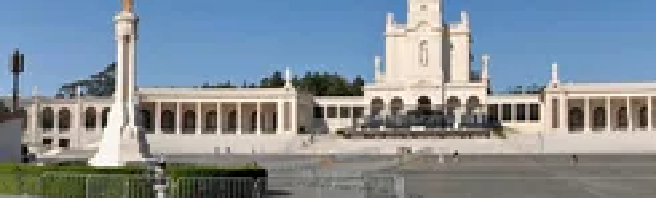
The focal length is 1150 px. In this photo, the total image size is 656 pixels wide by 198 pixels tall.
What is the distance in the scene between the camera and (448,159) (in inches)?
2557

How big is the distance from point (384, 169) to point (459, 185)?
40.1 feet

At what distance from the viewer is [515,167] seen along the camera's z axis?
5243 centimetres

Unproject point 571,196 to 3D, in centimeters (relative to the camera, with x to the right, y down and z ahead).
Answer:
(617, 248, 2896)

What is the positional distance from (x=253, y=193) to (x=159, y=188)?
85.7 inches

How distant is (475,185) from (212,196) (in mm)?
10838

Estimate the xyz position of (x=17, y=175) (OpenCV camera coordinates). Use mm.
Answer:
(-7544, 1845, 28974)

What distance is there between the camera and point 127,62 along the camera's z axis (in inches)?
1378

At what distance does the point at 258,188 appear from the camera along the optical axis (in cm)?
2799

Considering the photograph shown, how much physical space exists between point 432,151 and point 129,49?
46424 millimetres

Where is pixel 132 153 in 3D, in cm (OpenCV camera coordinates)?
(-567, 159, 3434)

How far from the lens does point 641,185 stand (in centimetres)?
3402

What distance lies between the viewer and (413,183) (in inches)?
1438

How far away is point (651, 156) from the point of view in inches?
2669

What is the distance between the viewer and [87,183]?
24.7 metres

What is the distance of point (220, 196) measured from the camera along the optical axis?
26.9 m
